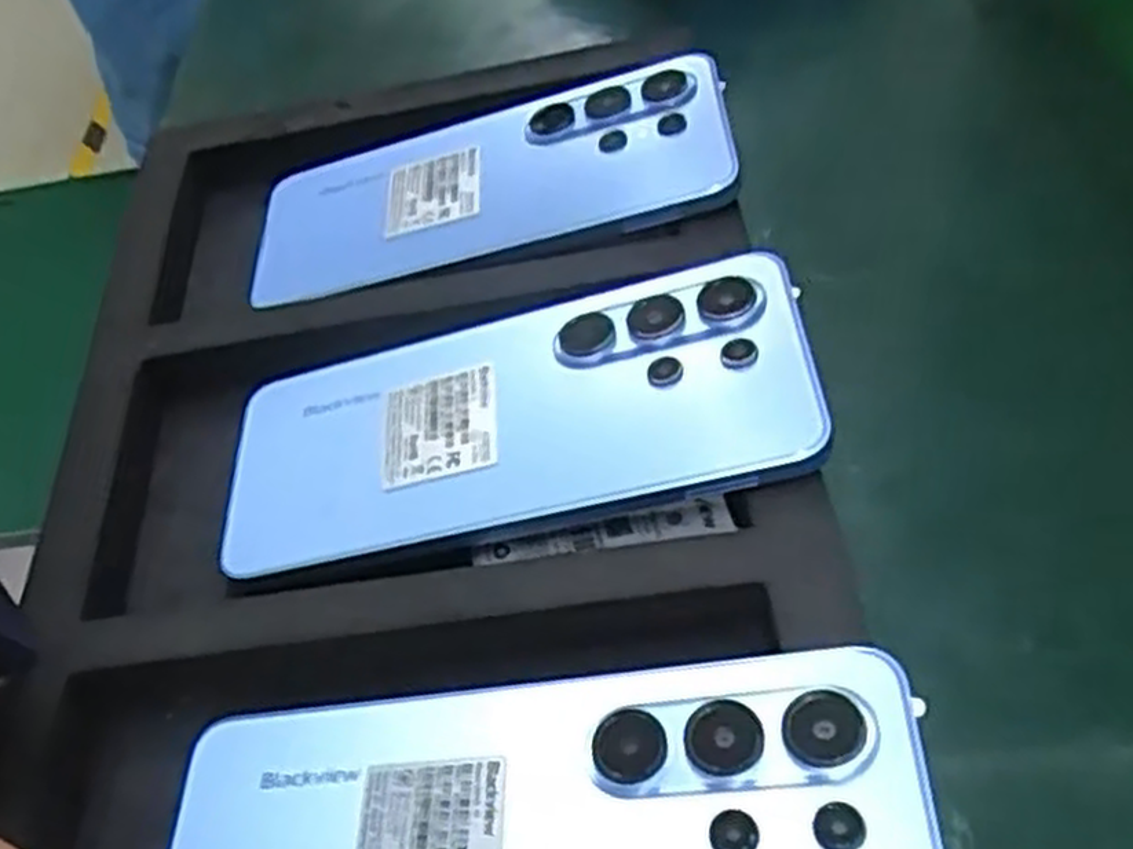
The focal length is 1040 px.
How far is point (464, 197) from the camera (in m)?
0.357
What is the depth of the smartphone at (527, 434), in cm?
29.6
